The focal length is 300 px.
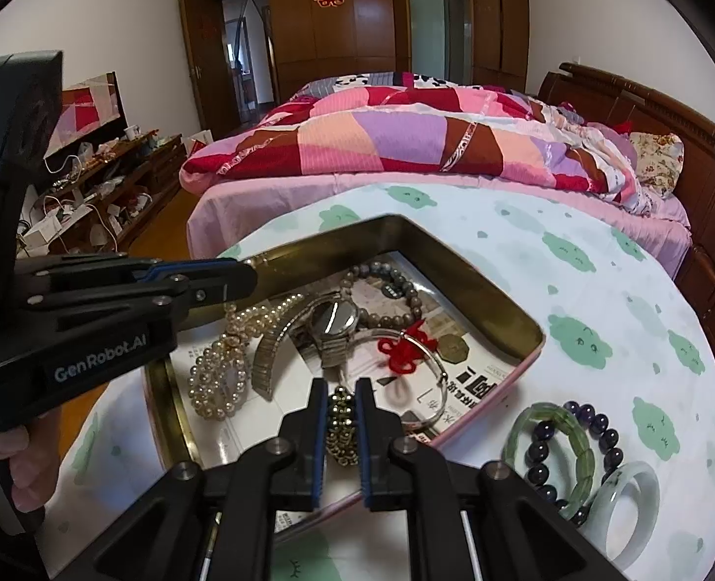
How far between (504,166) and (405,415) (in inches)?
31.59

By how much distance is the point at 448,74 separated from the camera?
112.04 inches

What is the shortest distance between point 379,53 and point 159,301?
324.7 centimetres

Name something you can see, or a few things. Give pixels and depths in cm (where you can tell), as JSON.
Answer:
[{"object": "jade bangle", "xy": [633, 506]}, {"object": "matt cotton tablecloth", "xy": [593, 290], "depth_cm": 22.4}, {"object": "wristwatch", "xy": [331, 325], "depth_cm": 18.5}]

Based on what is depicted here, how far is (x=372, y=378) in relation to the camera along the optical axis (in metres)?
0.172

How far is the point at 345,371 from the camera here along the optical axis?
0.173 metres

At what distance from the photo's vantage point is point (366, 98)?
2.863 feet

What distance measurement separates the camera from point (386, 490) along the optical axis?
0.204 ft

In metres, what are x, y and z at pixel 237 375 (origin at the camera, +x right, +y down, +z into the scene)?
(-0.068, 0.048, 0.158)

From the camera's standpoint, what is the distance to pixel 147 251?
132.7 cm

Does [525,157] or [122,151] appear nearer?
[525,157]

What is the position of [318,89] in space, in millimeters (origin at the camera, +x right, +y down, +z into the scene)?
(-189, -1106, 1381)

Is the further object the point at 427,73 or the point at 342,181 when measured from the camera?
the point at 427,73

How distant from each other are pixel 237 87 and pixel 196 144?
5.289 ft

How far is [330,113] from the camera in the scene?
2.552 feet

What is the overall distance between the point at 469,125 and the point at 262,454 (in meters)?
0.928

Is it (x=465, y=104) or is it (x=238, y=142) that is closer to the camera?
(x=238, y=142)

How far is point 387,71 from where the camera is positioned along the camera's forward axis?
7.978 feet
